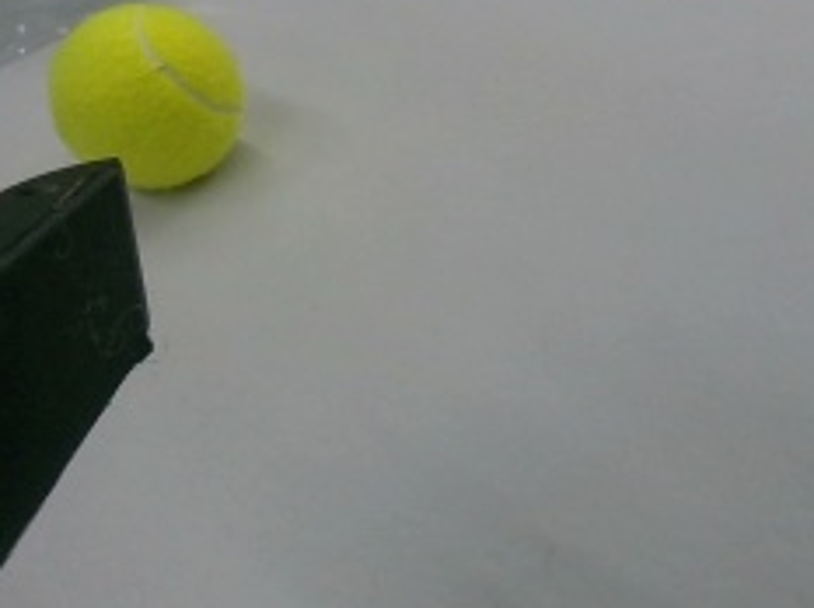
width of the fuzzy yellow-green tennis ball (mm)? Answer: 63 mm.
